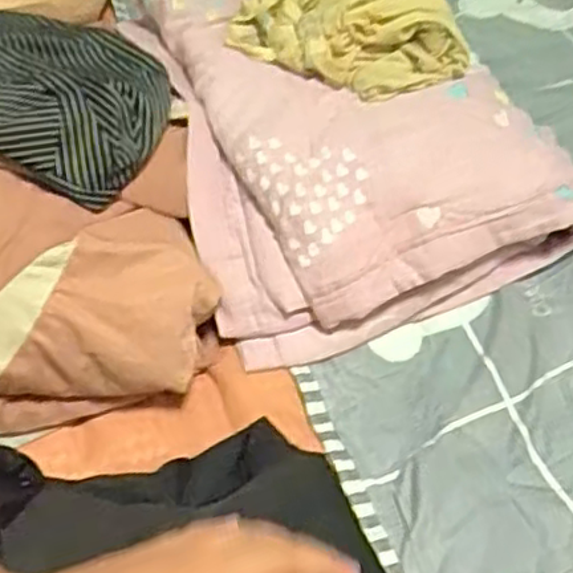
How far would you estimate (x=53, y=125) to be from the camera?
64.1 cm

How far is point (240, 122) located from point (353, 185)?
12.1 centimetres

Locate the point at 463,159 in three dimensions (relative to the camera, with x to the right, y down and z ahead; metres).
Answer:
(0.154, -0.110, 0.703)

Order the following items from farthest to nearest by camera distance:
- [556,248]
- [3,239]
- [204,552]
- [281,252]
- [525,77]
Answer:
[525,77] → [556,248] → [281,252] → [3,239] → [204,552]

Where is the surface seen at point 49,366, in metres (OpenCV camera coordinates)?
(-0.177, 0.060, 0.612)

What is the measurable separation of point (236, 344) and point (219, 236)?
9.3cm

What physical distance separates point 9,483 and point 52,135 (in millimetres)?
266

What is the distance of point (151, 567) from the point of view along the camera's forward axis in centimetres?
33.2

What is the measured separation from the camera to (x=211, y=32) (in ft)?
2.585

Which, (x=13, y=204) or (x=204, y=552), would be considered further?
(x=13, y=204)

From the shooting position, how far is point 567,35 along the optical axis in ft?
3.193

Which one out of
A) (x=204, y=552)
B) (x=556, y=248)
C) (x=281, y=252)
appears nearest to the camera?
(x=204, y=552)

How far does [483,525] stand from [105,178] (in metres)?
0.397

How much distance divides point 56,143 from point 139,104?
78 mm

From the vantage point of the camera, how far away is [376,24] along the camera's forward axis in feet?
2.493

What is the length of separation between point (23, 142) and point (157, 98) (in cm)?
12.8

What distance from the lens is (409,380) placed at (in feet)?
2.293

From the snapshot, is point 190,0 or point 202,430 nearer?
point 202,430

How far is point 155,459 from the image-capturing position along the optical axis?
2.135 feet

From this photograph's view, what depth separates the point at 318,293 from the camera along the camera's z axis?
0.674 m

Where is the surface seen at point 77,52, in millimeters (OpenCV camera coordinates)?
(-185, -207, 711)

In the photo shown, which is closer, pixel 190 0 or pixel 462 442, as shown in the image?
pixel 462 442

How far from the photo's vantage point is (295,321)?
2.264ft
